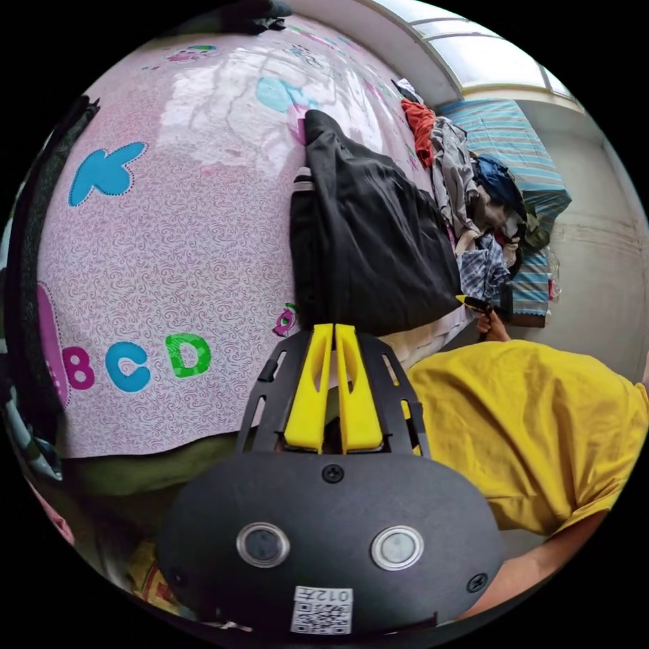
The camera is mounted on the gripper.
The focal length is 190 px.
Q: Is the surface at 379,215 further away from the camera than the surface at 223,420? True or false?
A: True
Q: distance from camera to the surface at 428,226? No need to be exact.
A: 402 millimeters
Q: what depth is the surface at 187,366 at
No need to be exact.
A: 174 millimeters
Q: Who is nearer to the camera, the surface at 201,376 or the surface at 290,172?
A: The surface at 201,376
Q: What's the distance to the surface at 415,196 from the camera position? No need to be exact.
A: 339 millimeters
